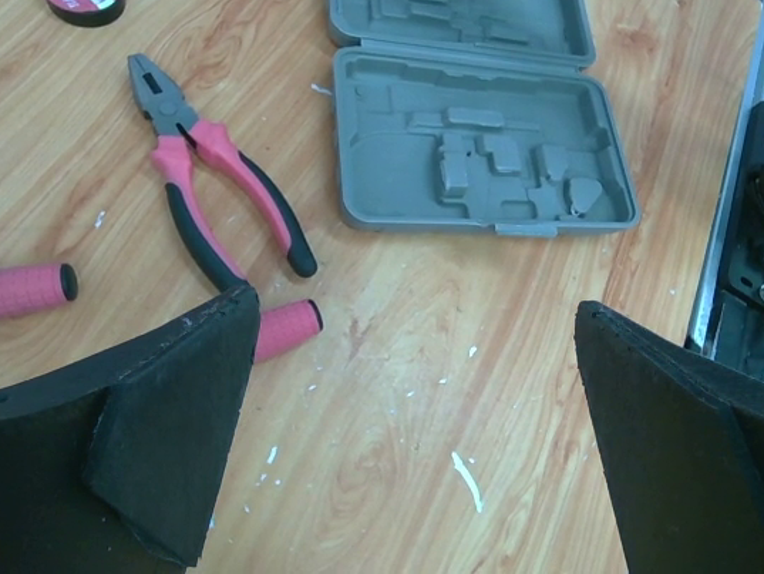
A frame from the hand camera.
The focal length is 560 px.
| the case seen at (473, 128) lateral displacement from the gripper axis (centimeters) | right by 3.3 |
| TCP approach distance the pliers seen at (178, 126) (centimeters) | 15.8 |
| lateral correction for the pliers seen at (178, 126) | left |
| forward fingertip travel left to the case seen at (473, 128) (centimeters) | 21.5 |
